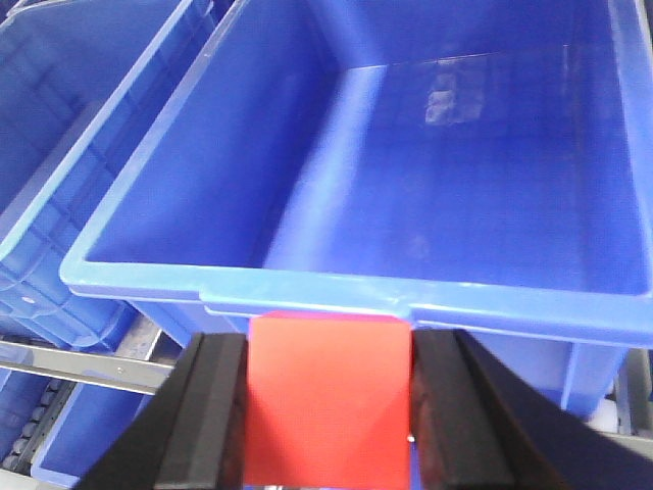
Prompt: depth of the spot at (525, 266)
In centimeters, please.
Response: 42.7 centimeters

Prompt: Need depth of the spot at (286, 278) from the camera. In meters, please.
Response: 0.283 meters

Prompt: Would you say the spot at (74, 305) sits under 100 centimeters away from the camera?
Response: Yes

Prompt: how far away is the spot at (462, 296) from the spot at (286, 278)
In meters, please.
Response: 0.096 meters

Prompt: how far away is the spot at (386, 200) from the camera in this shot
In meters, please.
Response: 0.520 meters

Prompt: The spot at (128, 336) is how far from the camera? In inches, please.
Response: 19.6 inches

